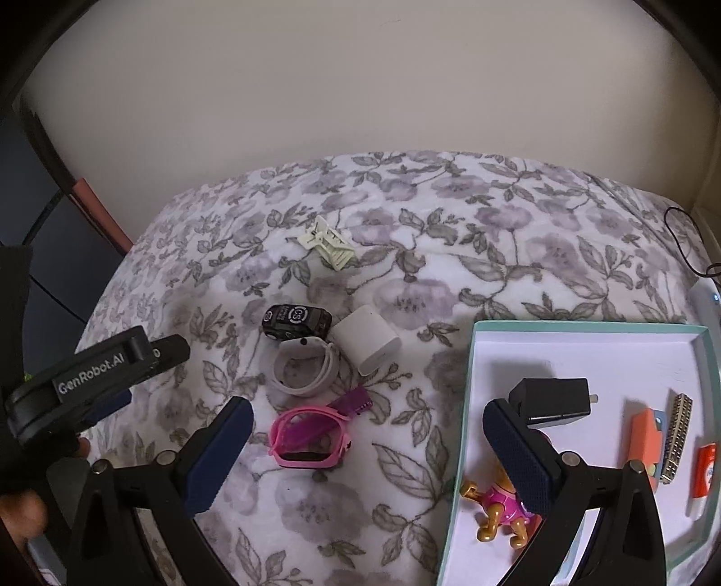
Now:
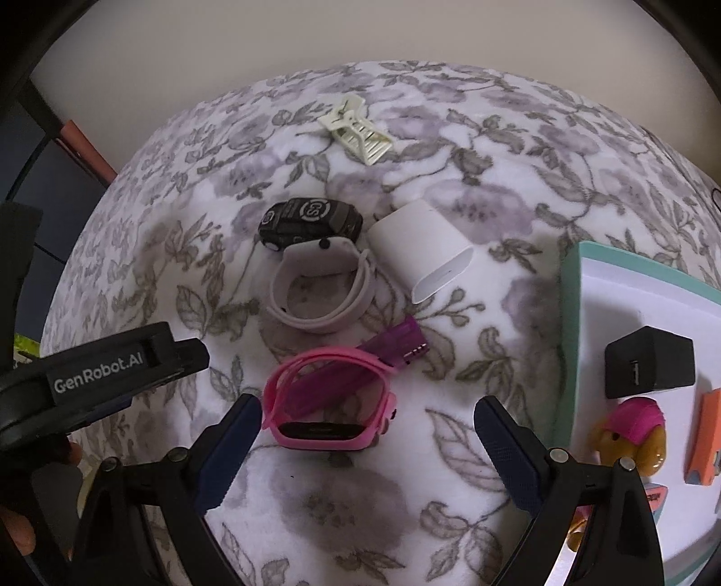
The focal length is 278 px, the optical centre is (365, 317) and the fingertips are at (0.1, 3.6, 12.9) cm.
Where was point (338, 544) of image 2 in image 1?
[319, 536]
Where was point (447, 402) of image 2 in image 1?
[386, 438]
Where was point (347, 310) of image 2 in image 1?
[320, 381]
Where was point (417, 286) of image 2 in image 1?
[361, 365]
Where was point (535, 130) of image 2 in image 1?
[472, 215]
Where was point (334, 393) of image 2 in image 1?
[314, 434]
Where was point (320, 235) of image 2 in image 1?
[302, 332]
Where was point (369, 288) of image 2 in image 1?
[333, 367]
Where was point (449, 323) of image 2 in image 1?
[386, 387]
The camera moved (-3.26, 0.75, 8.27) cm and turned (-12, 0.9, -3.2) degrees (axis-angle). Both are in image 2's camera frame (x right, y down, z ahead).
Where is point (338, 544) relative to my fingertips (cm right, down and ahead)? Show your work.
Match in image 1: (319, 536)
Lens distortion: too large to triangulate
Depth ≈ 11.3 cm
Right of the camera ≈ -1.5 cm
Down from the camera ≈ 12.4 cm
From the fingertips = (right, down, depth) - fingertips = (-1.5, 12.4, 11.3) - (0.1, 3.6, 12.9) = (-1.6, 8.8, -1.6) cm
Between the fingers? no
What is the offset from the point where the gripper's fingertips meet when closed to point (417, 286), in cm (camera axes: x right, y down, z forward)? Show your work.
Match in image 1: (361, 365)
Lens distortion: small
Corrected for the turn = (361, 365) rotated by (12, -0.9, 3.2) degrees = (356, 306)
Shift in x = 356 - 417 = -61 px
Pixels from centre = 356 - 365 = -9 px
Depth = (focal length * move right - pixels from centre * move ahead) / shift = (278 * (-3.26) - (-9) * 8.27) / (-61) = (-906.28 - (-74.43)) / (-61) = -831.85 / (-61) = 13.6 cm
Right of the camera = (x - centre x) * depth / focal length = (417 - 365) * 13.6 / 278 = 2.5 cm
Down from the camera = (y - centre y) * depth / focal length = (286 - 317) * 13.6 / 278 = -1.5 cm
From the fingertips = (right, down, depth) - fingertips = (2.5, -1.5, 13.6) - (0.1, 3.6, 12.9) = (2.4, -5.1, 0.7) cm
Between the fingers? no
